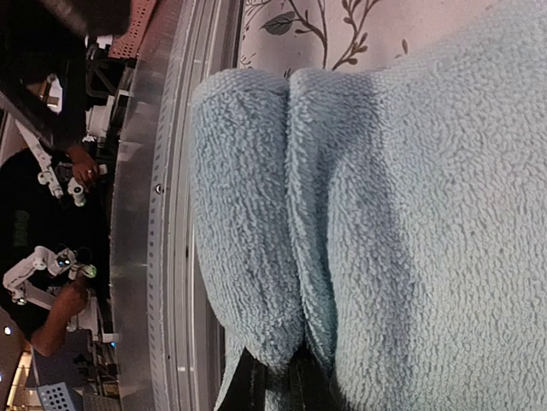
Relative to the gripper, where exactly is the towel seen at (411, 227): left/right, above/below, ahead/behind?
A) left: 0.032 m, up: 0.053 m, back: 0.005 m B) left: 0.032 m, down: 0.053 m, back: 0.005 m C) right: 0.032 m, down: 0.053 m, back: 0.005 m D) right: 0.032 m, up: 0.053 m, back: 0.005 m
D) right: 0.032 m, up: 0.053 m, back: 0.005 m
